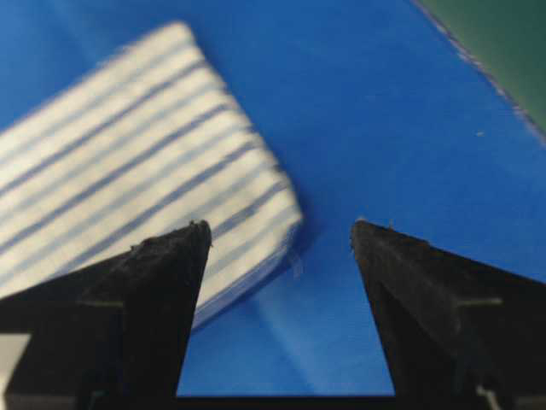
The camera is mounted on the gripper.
- Tell me how far into the scene the surface at (224,250) sits, measured from the camera. (Unit: centimetres)
= 26.9
- Tell me how far into the scene the surface at (170,88) sits, measured from the camera. (Unit: centimetres)
= 29.8
- Tell me how far into the scene the surface at (75,257) sits, measured from the camera. (Unit: centimetres)
= 26.9
- Tell me how far into the scene the surface at (490,224) sits, measured from the camera. (Unit: centimetres)
= 27.2
- Tell me how far into the scene the surface at (75,261) sits, measured from the camera. (Unit: centimetres)
= 26.9
